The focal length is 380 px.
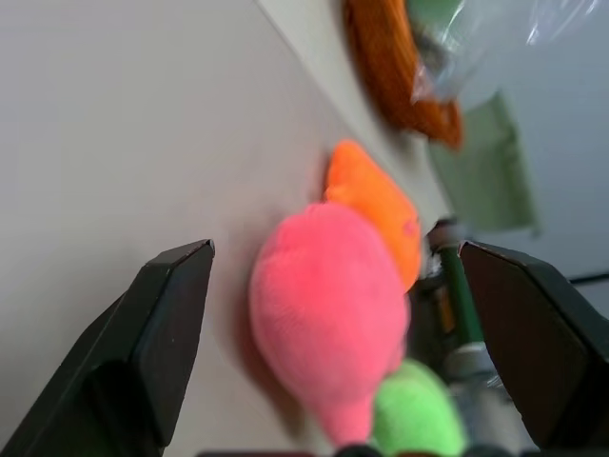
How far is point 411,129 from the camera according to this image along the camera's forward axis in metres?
0.45

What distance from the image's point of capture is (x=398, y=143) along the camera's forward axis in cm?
49.0

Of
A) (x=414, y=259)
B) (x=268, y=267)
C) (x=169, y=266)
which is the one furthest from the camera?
(x=414, y=259)

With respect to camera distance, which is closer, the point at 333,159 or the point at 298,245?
the point at 298,245

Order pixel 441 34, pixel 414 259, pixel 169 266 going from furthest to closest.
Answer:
1. pixel 441 34
2. pixel 414 259
3. pixel 169 266

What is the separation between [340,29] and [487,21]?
15.7cm

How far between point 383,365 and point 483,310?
0.08 metres

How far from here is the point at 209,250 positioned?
10.0 cm

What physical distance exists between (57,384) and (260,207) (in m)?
0.14

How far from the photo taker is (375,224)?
0.24 m

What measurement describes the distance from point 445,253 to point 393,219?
81 millimetres

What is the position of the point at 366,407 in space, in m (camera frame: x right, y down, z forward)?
(0.027, 0.077, 0.160)

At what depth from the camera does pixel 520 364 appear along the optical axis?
0.07 metres

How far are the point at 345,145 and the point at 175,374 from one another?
0.747 feet

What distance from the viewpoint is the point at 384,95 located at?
0.42 meters

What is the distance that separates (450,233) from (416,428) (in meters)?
0.16

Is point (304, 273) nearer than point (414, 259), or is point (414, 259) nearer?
point (304, 273)

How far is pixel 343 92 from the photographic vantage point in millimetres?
360

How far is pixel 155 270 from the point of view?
2.91 inches

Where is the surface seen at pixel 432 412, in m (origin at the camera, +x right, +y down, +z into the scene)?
(0.070, 0.101, 0.205)

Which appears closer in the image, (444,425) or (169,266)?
(169,266)

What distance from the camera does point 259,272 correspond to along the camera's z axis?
145mm

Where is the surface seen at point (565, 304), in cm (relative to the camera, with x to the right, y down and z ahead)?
(4.7, 1.3, 6.6)
